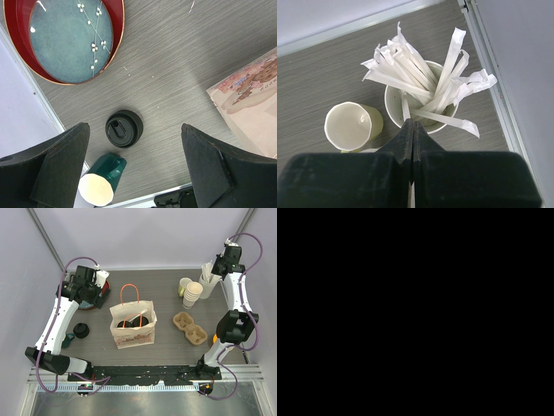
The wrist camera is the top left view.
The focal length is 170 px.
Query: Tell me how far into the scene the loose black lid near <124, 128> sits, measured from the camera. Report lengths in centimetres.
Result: Somewhere near 39.1 cm.
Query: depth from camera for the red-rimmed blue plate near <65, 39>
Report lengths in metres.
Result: Approximately 0.396 m.
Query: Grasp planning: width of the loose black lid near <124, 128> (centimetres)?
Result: roughly 9.1 cm
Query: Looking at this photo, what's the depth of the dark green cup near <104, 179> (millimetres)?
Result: 355 mm from the camera.
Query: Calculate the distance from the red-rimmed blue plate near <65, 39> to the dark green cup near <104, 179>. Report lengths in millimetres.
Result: 329 mm or so.
